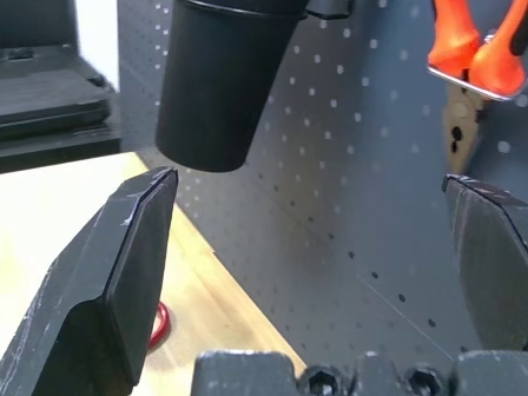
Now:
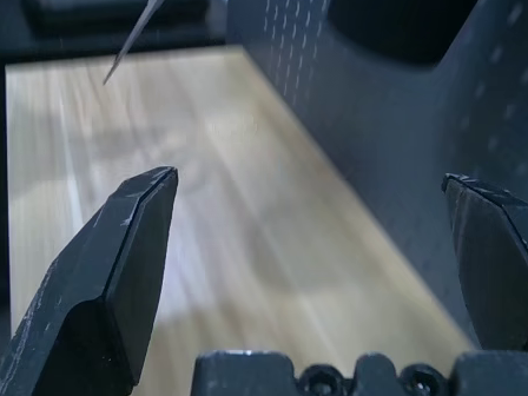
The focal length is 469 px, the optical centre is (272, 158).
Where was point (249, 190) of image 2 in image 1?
hidden
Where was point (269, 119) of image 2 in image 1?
hidden
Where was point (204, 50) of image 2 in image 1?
[106, 152]
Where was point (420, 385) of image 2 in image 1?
on the gripper
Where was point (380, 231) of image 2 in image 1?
[255, 303]
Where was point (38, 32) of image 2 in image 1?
out of view
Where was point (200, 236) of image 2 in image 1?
hidden
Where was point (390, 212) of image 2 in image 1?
[261, 285]
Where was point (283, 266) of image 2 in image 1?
[167, 347]
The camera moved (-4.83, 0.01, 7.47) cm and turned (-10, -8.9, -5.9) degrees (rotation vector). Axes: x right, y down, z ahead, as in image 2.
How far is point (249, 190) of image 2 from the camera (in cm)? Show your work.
Same point in image 1: hidden, so can't triangulate
Depth ≈ 42.8 cm
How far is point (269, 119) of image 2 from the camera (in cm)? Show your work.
Same point in image 1: hidden, so can't triangulate
Depth ≈ 51.7 cm
